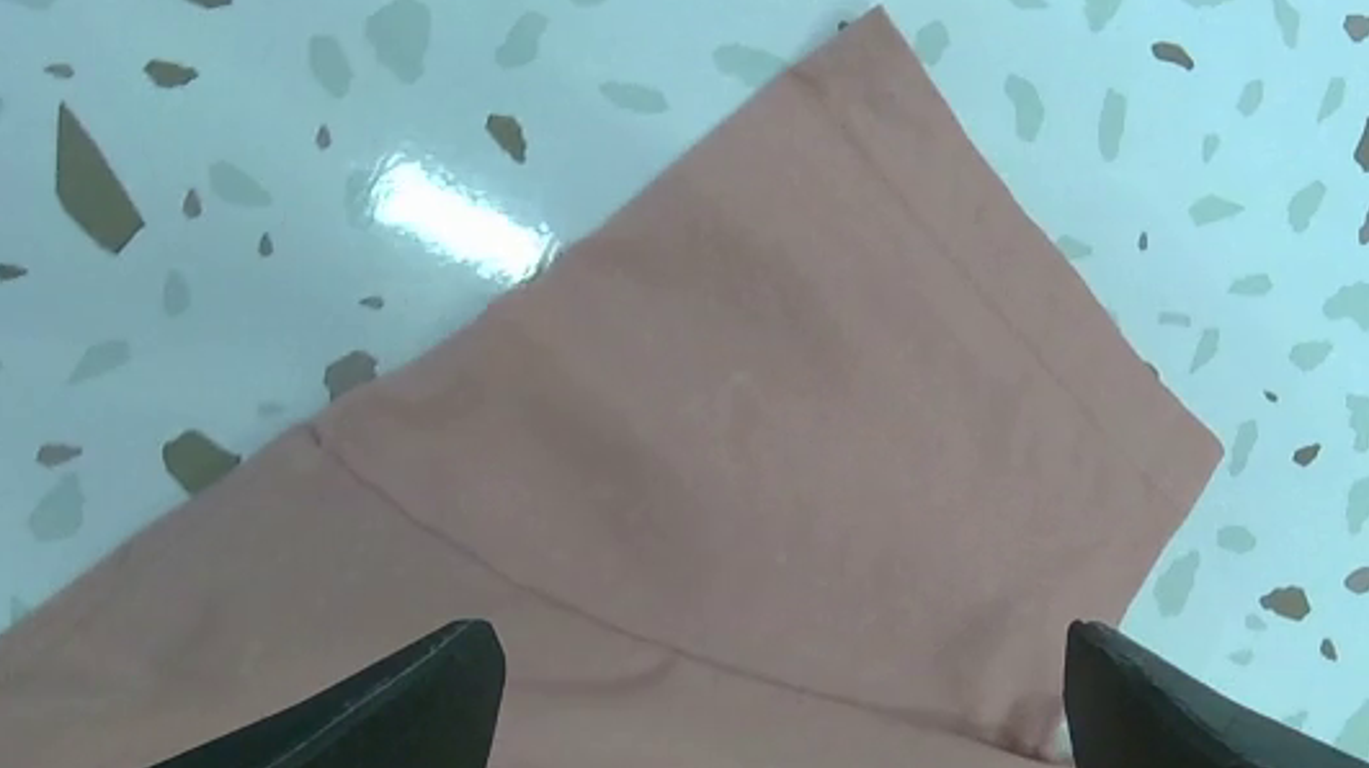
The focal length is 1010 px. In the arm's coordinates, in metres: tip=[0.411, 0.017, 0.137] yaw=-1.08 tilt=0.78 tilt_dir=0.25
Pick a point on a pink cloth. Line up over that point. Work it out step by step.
Pink cloth: at (785, 475)
Going straight down, the gripper lands at: (688, 528)
Offset right in the picture ≈ 0.027 m
Offset up in the picture ≈ 0.014 m
Picture right, in the arm's axes = (cos(yaw), sin(yaw)) = (cos(-1.08), sin(-1.08)) = (0.471, -0.882)
Picture up, in the arm's axes = (-sin(yaw), cos(yaw)) = (0.882, 0.471)
Move = offset right × picture right + offset up × picture up = 0.027 × (0.471, -0.882) + 0.014 × (0.882, 0.471) = (0.025, -0.017) m
Target = tip + move = (0.411, 0.017) + (0.025, -0.017) = (0.436, 0.000) m
Length of the move = √(0.025² + (-0.017)²) = 0.030 m
Lined up to begin with (within 0.02 m)? 0.030 ≥ 0.02, so no
